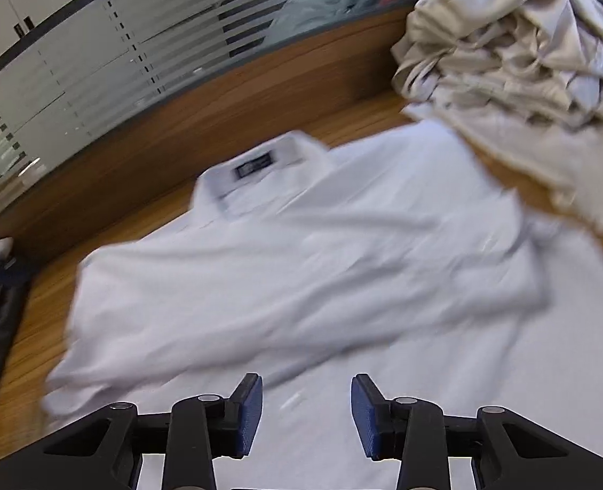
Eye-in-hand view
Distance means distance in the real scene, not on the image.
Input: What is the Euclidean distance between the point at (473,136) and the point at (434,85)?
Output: 123mm
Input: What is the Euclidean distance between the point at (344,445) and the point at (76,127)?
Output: 547mm
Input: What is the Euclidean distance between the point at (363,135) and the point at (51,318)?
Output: 489mm
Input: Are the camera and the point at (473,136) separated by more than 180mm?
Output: yes
